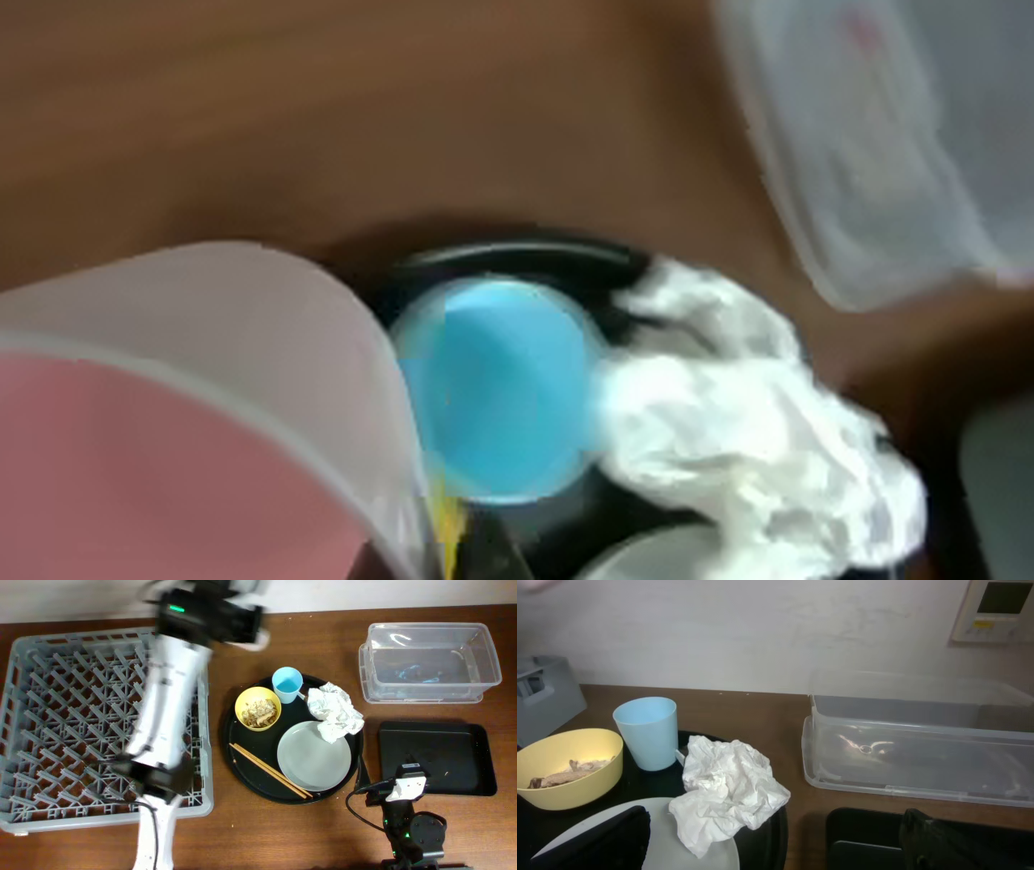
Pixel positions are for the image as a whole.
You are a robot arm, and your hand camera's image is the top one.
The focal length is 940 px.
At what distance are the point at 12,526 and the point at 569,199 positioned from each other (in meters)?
0.340

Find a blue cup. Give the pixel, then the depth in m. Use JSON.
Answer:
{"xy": [497, 391], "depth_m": 0.343}

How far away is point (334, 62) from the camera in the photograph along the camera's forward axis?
41.0cm

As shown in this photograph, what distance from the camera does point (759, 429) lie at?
15.95 inches

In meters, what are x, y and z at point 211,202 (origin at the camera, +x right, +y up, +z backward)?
(-0.128, 0.037, -0.380)

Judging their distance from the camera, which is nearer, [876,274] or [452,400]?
[452,400]

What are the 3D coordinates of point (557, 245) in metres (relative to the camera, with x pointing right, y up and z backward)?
(0.018, 0.020, -0.420)

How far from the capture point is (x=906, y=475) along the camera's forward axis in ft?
1.416

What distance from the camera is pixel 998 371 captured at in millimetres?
536

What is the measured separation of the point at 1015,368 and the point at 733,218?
7.64 inches

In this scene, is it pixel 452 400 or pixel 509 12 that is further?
pixel 509 12

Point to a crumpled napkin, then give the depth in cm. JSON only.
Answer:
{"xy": [762, 445], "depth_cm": 40.8}

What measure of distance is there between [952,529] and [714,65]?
0.260 metres

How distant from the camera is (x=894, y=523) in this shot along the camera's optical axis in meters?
0.425

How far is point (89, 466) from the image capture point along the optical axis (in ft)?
0.456

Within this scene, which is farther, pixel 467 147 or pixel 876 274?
pixel 876 274

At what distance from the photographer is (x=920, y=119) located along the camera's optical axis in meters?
0.406

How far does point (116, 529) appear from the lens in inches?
5.50

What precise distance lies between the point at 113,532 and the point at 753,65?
0.428 metres
